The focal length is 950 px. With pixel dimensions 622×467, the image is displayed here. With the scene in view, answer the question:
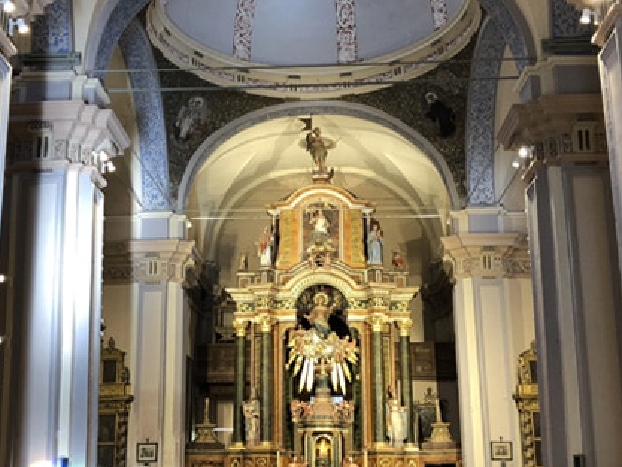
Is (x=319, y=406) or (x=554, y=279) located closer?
(x=554, y=279)

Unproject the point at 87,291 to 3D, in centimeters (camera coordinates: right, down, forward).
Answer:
(-228, 59, 959)

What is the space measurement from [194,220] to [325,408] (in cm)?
488

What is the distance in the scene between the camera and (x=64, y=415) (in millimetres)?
8950

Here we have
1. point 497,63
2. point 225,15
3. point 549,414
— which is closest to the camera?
point 549,414

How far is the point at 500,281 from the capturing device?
16865 millimetres

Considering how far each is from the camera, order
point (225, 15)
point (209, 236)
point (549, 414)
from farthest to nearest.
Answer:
1. point (209, 236)
2. point (225, 15)
3. point (549, 414)

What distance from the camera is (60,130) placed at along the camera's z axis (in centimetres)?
977

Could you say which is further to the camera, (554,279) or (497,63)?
(497,63)

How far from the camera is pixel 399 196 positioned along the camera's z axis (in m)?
21.9

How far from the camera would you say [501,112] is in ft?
52.9

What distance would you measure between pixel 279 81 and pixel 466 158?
12.5ft

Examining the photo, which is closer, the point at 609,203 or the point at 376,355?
the point at 609,203

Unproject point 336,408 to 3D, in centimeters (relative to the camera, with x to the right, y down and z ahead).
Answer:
(50, 345, 1866)

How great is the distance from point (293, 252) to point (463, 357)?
4.98 meters

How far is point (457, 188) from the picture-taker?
1718 centimetres

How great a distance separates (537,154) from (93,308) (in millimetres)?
4873

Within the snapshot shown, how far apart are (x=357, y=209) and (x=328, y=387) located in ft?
12.4

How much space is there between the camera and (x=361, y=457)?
1852 centimetres

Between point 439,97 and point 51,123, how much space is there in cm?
879

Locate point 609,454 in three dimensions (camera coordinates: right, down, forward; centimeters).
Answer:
(269, 199, 857)

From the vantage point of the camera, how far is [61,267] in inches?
365

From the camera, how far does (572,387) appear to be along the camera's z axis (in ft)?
29.4
